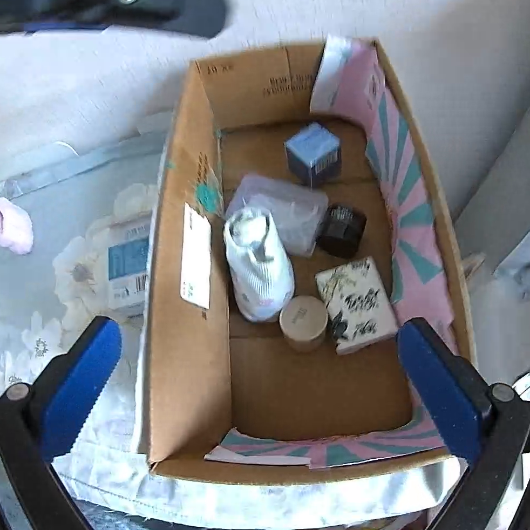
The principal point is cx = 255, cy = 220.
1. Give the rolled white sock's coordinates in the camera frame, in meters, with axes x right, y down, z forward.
(0.001, 0.026, 0.208)
